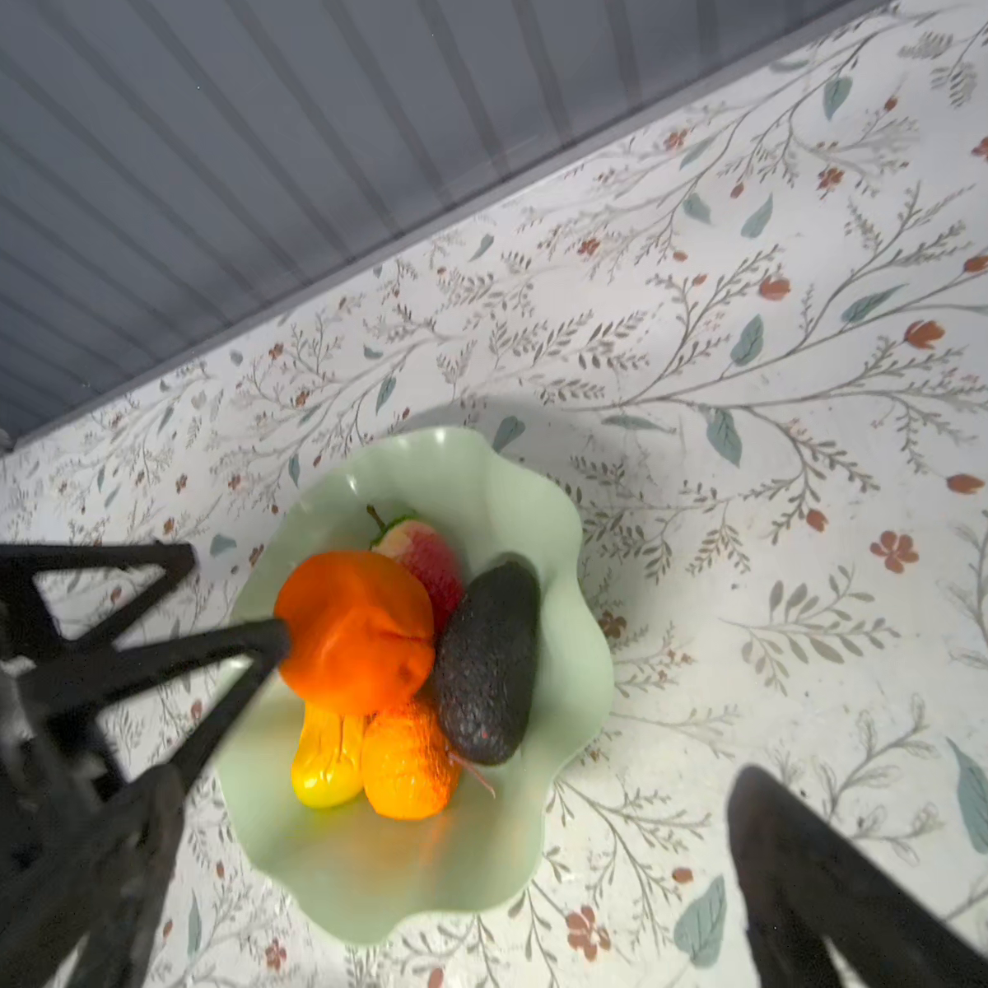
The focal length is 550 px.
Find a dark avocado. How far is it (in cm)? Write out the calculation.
Position in the image: (487, 653)
Endpoints: (436, 652), (536, 669)
Span in the image = √((536 - 436)² + (669 - 652)²) = 101 px
True span ≈ 4.9 cm
Distance from the camera = focal length · true span / span in the image = 550 · 4.9 / 101 = 26.7 cm
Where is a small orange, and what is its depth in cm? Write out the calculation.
Position in the image: (411, 766)
Endpoints: (364, 782), (448, 745)
Span in the image = √((448 - 364)² + (782 - 745)²) = 92 px
True span ≈ 4.4 cm
Distance from the camera = focal length · true span / span in the image = 550 · 4.4 / 92 = 26.3 cm
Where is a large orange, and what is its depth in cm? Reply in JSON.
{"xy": [350, 602], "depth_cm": 24.1}
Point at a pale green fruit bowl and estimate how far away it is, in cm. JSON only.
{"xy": [366, 869], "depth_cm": 25.3}
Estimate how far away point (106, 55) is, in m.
0.40
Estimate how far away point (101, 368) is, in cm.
67.8
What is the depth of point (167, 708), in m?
0.42
